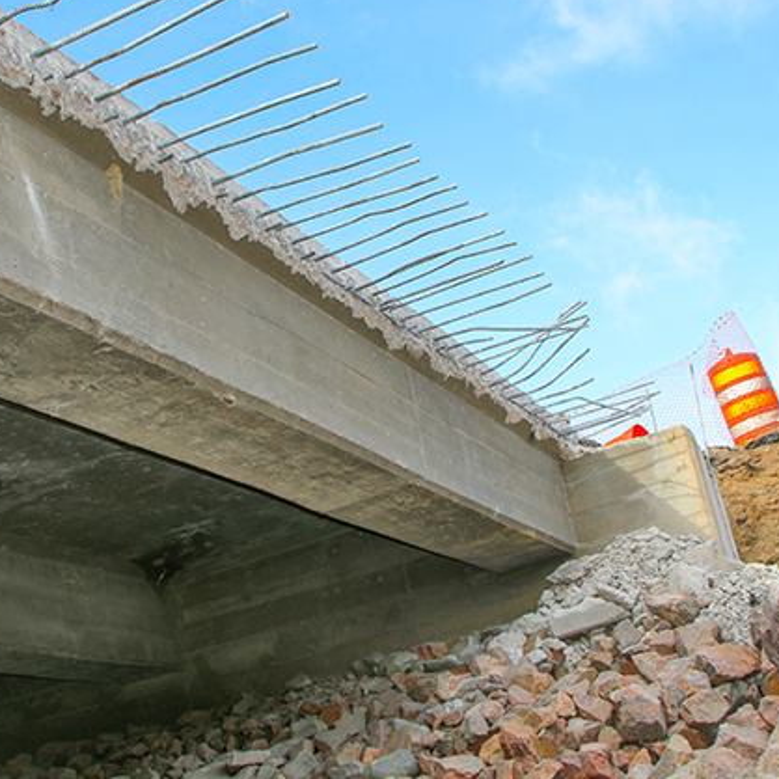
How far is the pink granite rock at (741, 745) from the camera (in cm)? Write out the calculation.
Edge pixels: (717, 732), (765, 748)
Real size ≈ 24.2 cm
Size in the image = √((765 - 717)² + (748 - 732)²) = 51 px
Focal length ≈ 1080 px
Distance = focal length × real size / size in the image = 1080 × 24.2 / 51 = 512.5 cm
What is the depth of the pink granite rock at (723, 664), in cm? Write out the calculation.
Edge pixels: (696, 665), (758, 653)
Real size ≈ 36.1 cm
Size in the image = √((758 - 696)² + (665 - 653)²) = 63 px
Distance = focal length × real size / size in the image = 1080 × 36.1 / 63 = 618.9 cm
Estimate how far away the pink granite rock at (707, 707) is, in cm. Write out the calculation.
Edge pixels: (680, 708), (729, 708)
Real size ≈ 26.1 cm
Size in the image = 729 - 680 = 49 px
Distance = focal length × real size / size in the image = 1080 × 26.1 / 49 = 575.3 cm
